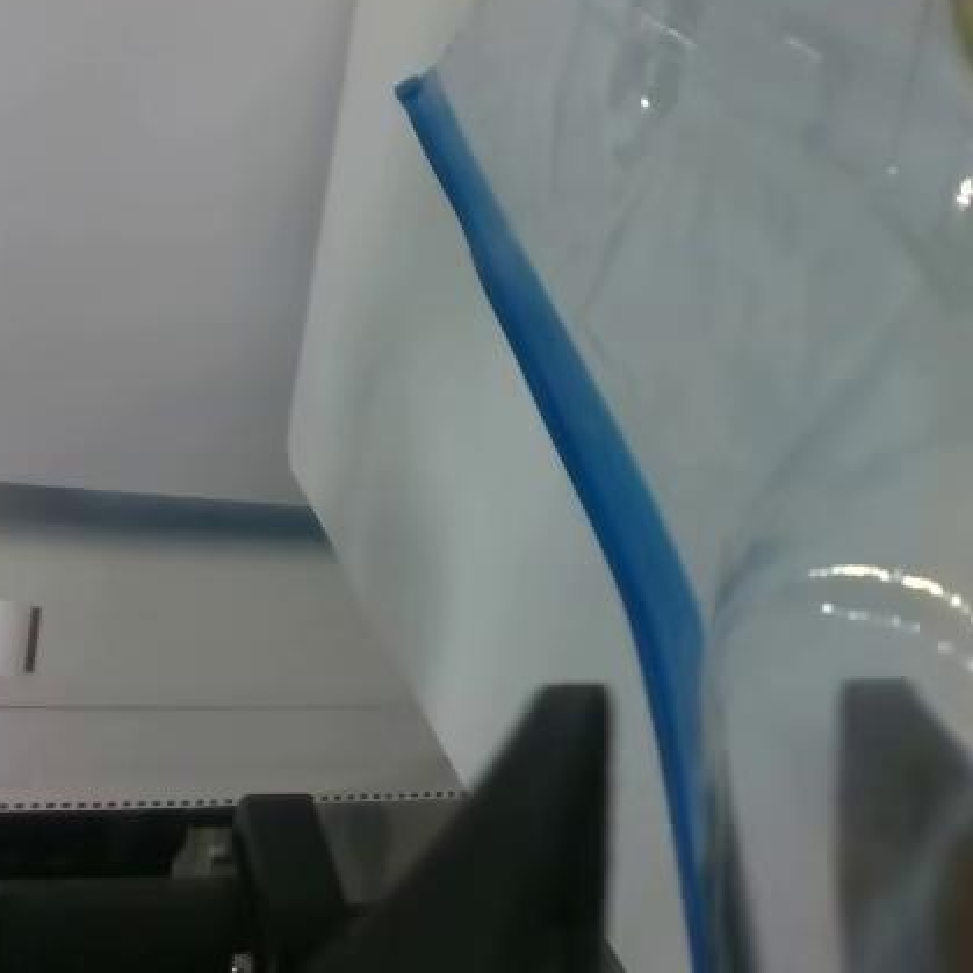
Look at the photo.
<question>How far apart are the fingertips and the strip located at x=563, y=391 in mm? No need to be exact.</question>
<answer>Approx. 338 millimetres</answer>
